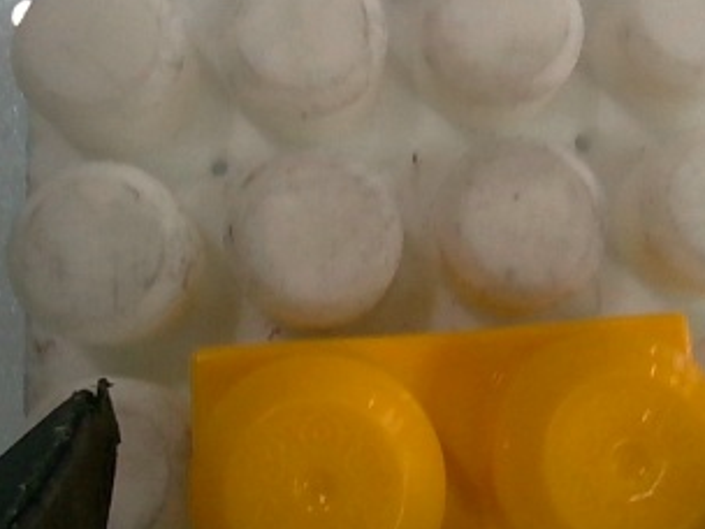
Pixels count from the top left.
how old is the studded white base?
i can't tell its age from a photo.
In terms of distance from the camera, does point [467, 133] exceed the yellow block at [460, 462]?
yep
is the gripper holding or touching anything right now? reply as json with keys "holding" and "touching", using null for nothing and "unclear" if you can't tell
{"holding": null, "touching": "unclear"}
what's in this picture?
it's a close-up of a yellow toy building brick on a scuffed white studded base, with a dark pointed tip, probably part of the gripper, poking in at the lower left.
